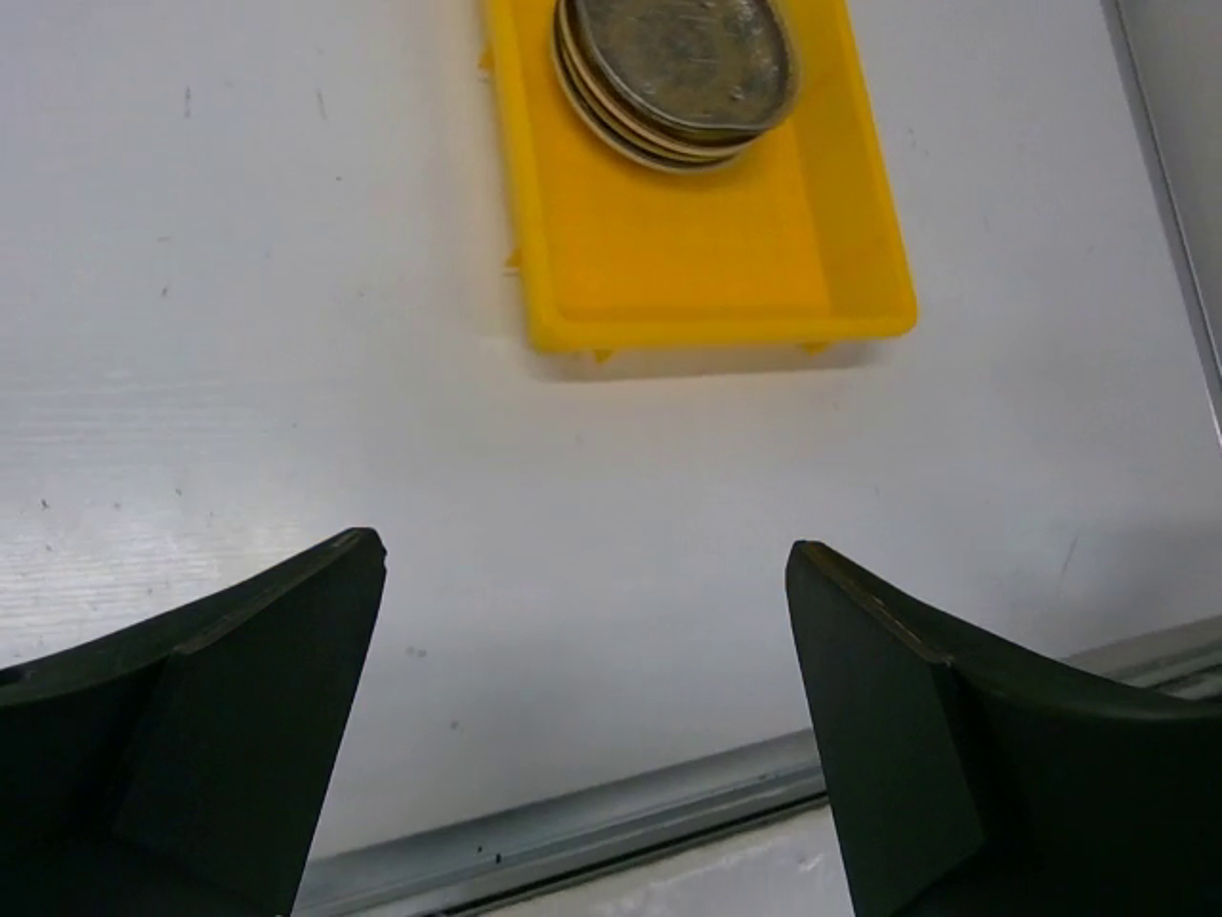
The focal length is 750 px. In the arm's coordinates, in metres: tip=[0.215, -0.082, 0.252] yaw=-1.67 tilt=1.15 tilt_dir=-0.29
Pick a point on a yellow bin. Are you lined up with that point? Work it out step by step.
Yellow bin: at (770, 249)
Spot straight below the gripper: (404, 602)
Error right in the picture ~ 0.220 m
Error up in the picture ~ 0.236 m
Picture right, in the arm's axes = (cos(yaw), sin(yaw)) = (cos(-1.67), sin(-1.67)) = (-0.099, -0.995)
Picture up, in the arm's axes = (-sin(yaw), cos(yaw)) = (0.995, -0.099)
Move = error right * picture right + error up * picture up = 0.220 * (-0.099, -0.995) + 0.236 * (0.995, -0.099) = (0.213, -0.242) m
Goal = tip + move = (0.215, -0.082) + (0.213, -0.242) = (0.428, -0.324) m
Distance to move = sqrt(0.213**2 + (-0.242)**2) = 0.322 m
Lined up (within 0.02 m)? 0.322 >= 0.02, so no
